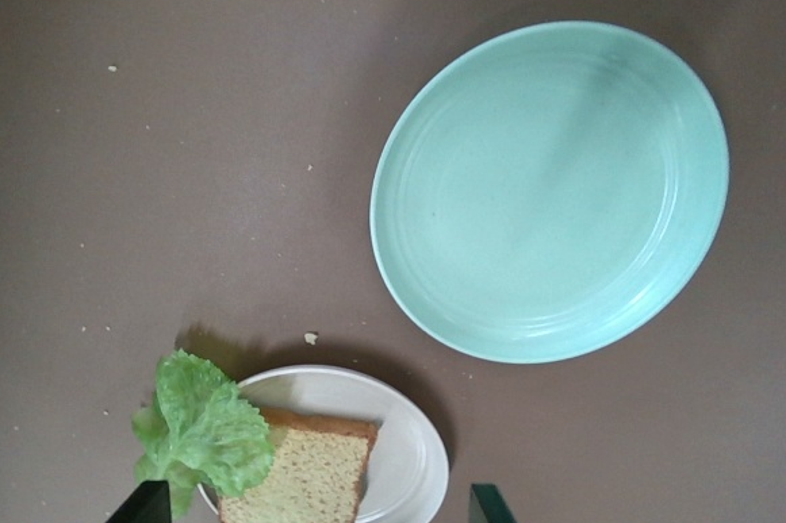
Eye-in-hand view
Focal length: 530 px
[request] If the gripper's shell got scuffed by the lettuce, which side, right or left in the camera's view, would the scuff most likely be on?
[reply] Left
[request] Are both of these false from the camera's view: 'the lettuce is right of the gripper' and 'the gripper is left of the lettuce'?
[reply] Yes
